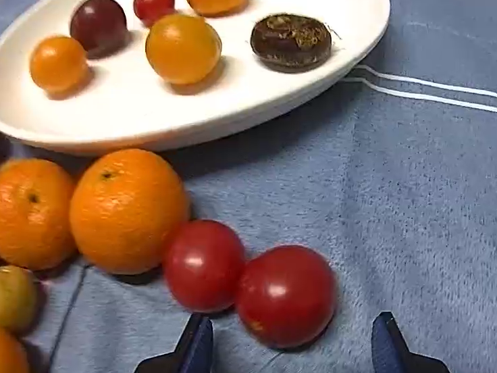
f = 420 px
Query: To grab the orange seen at 127,207 from the side while staying clear of the red tomato seen at 285,301, approach from its left or right side, camera's view? Return JSON.
Result: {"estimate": "left"}
Query: Of the orange seen at 127,207 or the red tomato seen at 285,301, which would a left-moving sweep hit last? Return JSON.
Result: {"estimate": "the orange"}
Query: Measuring distance in pixels from the image's bottom edge, which of the orange seen at 127,207 or the red tomato seen at 285,301 is farther? Return JSON.
Result: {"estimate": "the orange"}
